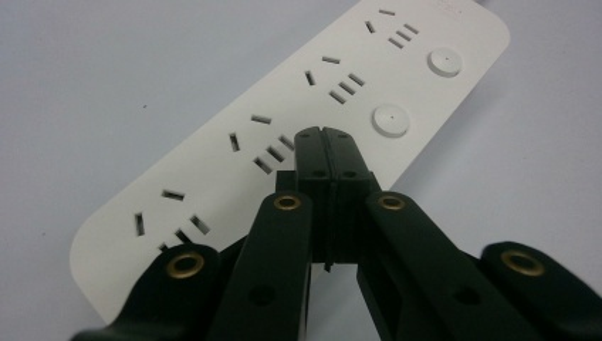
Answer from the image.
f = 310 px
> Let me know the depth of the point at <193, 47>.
6.7 in
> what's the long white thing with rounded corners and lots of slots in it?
a power strip
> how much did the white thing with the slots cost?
i can't tell its price from the photo.
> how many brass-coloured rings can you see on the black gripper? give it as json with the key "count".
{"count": 4}
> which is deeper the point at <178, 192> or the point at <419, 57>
The point at <419, 57>
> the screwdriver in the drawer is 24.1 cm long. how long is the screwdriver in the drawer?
the screwdriver in the drawer is 24.1 cm long.
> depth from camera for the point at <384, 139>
4.7 in
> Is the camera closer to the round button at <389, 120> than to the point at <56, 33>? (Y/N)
Y
